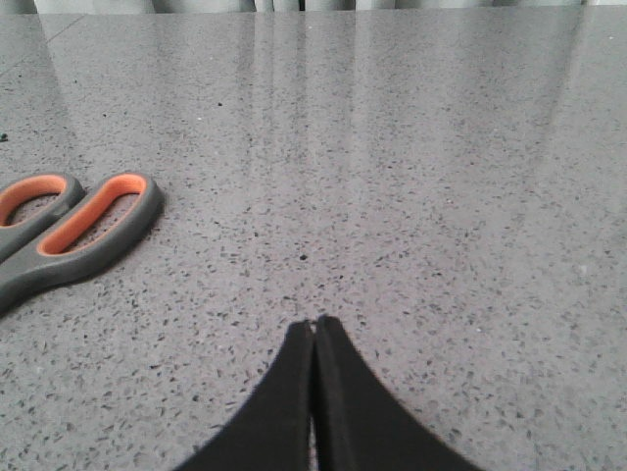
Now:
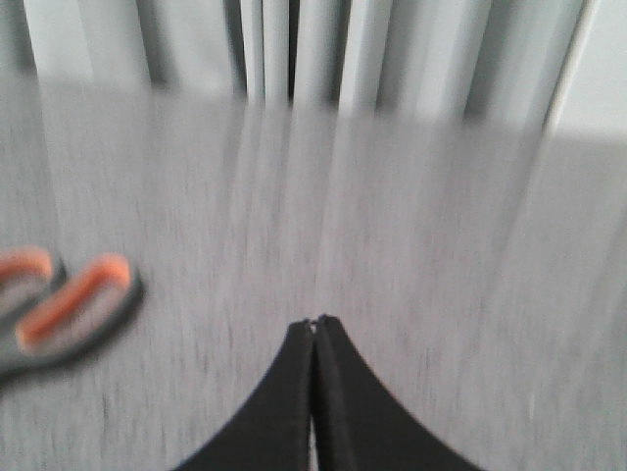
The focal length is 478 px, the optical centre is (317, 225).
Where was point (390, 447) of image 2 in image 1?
on the gripper
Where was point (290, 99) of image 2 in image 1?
[302, 2]
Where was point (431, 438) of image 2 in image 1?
on the gripper
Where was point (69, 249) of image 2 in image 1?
[85, 172]
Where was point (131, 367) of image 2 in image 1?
[158, 277]
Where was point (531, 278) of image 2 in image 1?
[578, 159]
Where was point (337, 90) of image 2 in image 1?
out of view
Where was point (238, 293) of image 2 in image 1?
[261, 200]
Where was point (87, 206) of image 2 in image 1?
[100, 129]
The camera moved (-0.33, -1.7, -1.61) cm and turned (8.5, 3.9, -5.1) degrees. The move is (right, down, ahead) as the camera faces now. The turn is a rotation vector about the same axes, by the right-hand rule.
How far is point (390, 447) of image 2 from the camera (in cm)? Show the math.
Match in image 1: it moves with the camera, so can't triangulate
Estimated depth: about 6.5 cm
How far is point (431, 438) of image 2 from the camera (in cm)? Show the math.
Match in image 1: it moves with the camera, so can't triangulate
Estimated depth: about 6.8 cm
